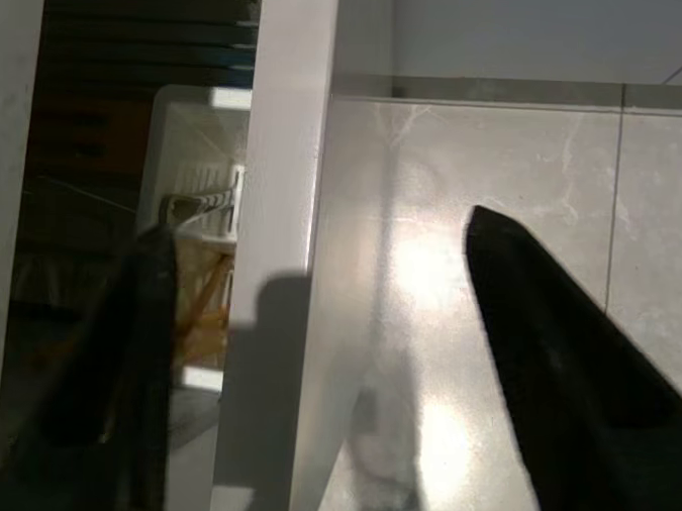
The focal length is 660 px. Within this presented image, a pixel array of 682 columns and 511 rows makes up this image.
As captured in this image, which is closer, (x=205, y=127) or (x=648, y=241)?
(x=205, y=127)

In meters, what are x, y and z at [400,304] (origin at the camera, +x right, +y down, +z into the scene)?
(0.078, 0.068, 0.911)

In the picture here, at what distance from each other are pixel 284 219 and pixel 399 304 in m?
0.752

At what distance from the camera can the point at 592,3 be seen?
24.05 inches

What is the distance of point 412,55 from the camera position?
0.742 meters

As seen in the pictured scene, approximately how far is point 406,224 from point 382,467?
0.334m

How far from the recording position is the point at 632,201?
0.890 metres

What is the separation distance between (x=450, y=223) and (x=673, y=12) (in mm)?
371

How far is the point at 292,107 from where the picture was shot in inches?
6.78

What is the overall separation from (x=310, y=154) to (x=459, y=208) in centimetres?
76.0

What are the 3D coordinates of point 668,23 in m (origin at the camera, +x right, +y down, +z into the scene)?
(0.297, -0.212, 0.641)

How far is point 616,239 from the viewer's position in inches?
34.96

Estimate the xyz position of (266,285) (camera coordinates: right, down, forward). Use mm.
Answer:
(-20, 8, 167)

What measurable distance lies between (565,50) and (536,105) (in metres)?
0.197

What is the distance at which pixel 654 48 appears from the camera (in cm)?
69.7

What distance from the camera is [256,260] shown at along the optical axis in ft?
0.552

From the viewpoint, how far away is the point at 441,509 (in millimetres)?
892

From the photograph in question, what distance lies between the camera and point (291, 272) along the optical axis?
168 mm

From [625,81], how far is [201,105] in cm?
56.8
